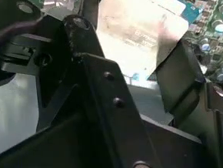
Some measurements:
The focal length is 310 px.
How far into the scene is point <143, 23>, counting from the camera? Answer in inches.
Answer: approx. 5.8 inches
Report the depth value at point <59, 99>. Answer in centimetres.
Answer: approx. 10.2 centimetres
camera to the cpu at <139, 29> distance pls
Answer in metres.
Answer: approx. 0.149 metres
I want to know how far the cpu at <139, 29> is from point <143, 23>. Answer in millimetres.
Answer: approx. 4 millimetres
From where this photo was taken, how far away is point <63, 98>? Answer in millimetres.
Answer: approx. 99 millimetres
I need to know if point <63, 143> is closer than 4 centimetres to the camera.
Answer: no
